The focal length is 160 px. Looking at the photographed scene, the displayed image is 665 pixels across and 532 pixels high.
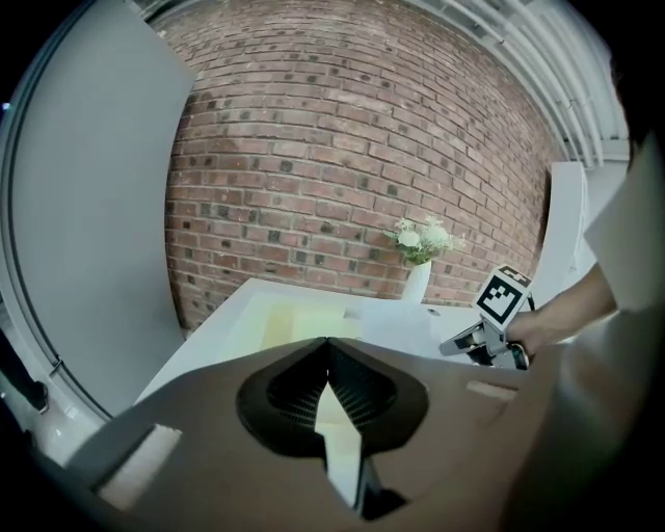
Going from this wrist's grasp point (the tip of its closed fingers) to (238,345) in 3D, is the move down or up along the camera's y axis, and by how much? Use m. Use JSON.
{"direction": "down", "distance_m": 0.091}

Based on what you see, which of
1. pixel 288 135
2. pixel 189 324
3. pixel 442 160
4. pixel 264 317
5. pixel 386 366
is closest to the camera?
pixel 386 366

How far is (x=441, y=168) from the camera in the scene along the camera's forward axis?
0.476 m

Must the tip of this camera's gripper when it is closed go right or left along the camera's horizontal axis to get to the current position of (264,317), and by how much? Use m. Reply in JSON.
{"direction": "left", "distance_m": 0.147}

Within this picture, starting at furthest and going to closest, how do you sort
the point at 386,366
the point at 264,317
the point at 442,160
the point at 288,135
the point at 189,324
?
the point at 189,324, the point at 442,160, the point at 288,135, the point at 264,317, the point at 386,366

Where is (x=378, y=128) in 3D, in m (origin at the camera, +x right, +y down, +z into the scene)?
(0.164, -0.466, 0.424)

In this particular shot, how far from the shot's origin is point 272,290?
507 millimetres

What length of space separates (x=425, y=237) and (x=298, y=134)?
20.21 inches

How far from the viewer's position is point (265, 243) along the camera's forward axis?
20.51 inches

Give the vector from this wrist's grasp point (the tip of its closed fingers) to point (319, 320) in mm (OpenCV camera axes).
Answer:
(-37, 96, 288)

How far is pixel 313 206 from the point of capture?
49.4 centimetres

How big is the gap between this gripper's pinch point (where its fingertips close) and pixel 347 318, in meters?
0.343

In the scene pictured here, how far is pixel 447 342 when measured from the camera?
0.743ft

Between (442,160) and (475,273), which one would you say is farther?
(475,273)

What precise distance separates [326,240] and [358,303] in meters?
0.250

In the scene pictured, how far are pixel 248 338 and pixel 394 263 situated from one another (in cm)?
53.0

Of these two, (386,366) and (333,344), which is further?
(333,344)

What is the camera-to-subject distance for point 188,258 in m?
0.510

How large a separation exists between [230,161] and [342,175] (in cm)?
38.8

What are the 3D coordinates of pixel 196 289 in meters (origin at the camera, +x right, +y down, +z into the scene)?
(-0.577, 0.110, 0.552)

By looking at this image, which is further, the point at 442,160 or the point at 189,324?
the point at 189,324

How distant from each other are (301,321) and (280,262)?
249 millimetres

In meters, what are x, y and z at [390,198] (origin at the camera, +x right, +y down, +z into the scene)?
(0.207, -0.227, 0.504)

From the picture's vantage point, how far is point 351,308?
0.500m

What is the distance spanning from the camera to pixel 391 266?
581 mm

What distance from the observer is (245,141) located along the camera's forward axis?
0.409 meters

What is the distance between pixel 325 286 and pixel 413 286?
311 millimetres
